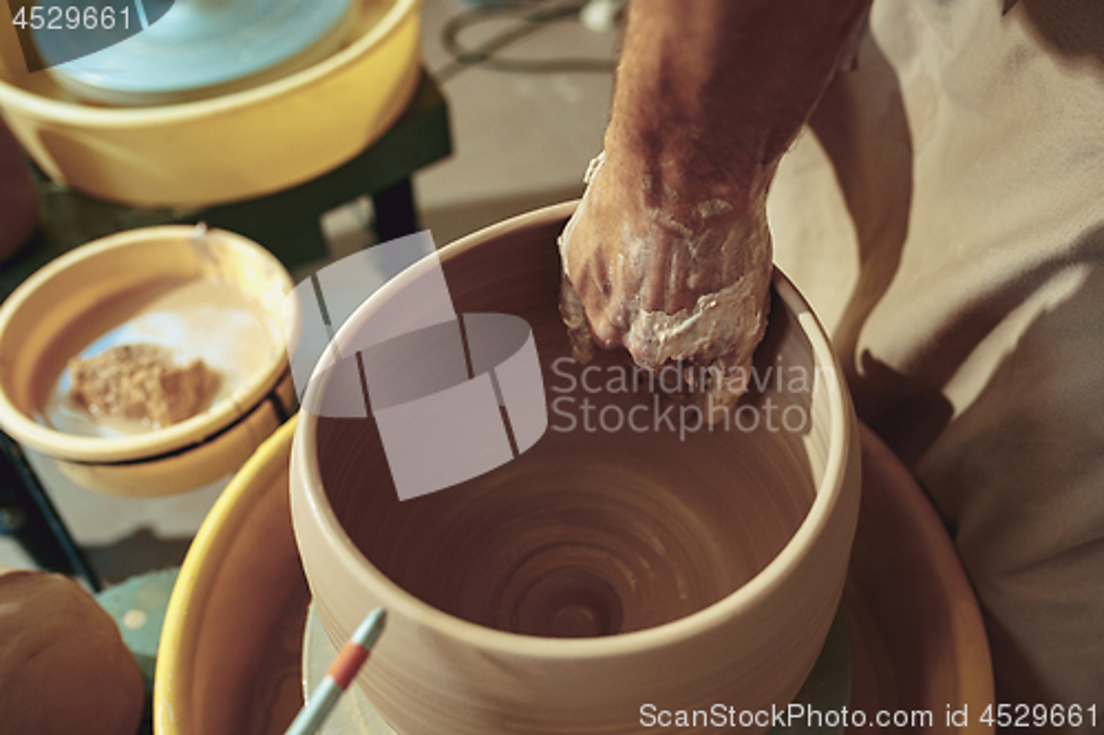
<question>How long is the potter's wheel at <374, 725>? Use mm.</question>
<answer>310</answer>
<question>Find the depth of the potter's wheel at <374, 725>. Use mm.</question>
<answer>626</answer>
